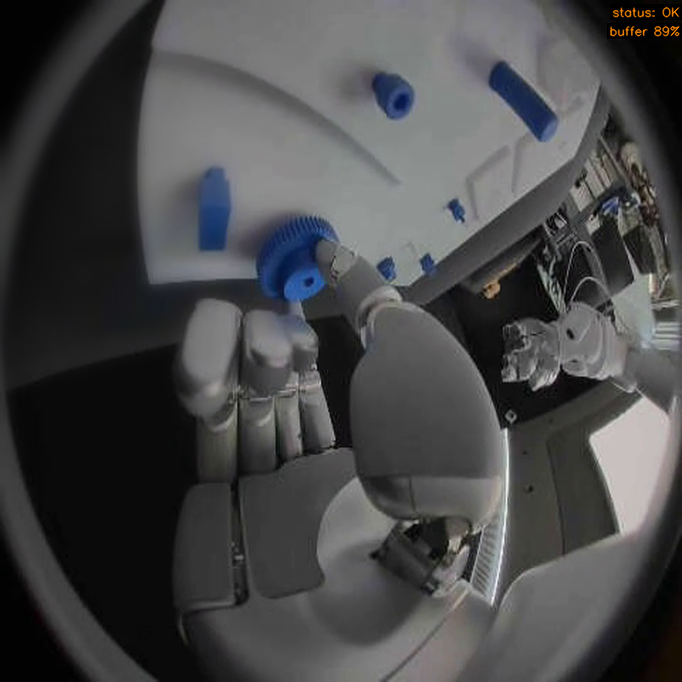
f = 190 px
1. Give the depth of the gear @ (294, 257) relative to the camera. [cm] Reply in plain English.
The camera depth at the gear @ (294, 257) is 12.0 cm.
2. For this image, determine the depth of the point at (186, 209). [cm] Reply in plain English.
In camera coordinates, the point at (186, 209) has a depth of 7.2 cm.
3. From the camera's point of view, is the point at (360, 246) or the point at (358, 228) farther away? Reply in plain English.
Depth comparison of the point at (358, 228) and the point at (360, 246): the farther is the point at (360, 246).
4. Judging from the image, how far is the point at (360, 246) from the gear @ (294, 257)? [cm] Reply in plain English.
The segment joining the point at (360, 246) and the gear @ (294, 257) has a length of 8.0 cm.
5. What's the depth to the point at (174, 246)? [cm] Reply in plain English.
The point at (174, 246) is at a depth of 8.4 cm.
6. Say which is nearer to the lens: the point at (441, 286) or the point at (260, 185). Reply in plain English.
Comparing how far the point at (441, 286) and the point at (260, 185) are from the camera, the nearer is the point at (260, 185).
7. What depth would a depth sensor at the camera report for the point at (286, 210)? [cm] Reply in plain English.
Measured from the camera, the point at (286, 210) is 10.7 cm away.
